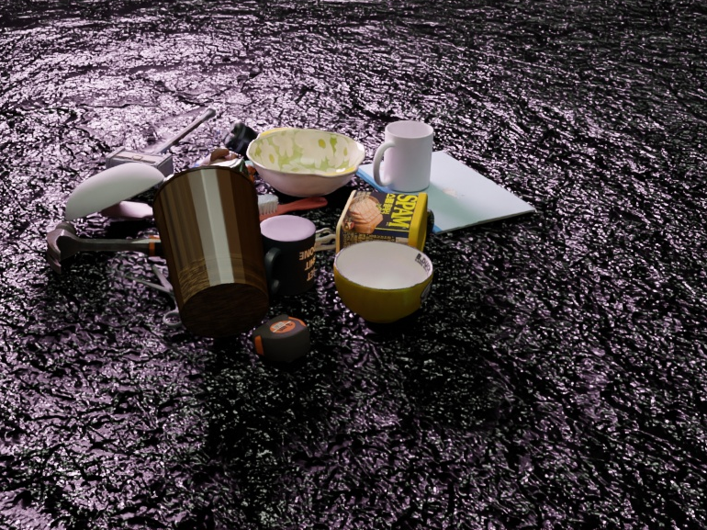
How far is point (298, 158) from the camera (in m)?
1.317
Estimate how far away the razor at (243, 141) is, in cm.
145.9
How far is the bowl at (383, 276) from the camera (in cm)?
100.6
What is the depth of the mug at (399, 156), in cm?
131.0
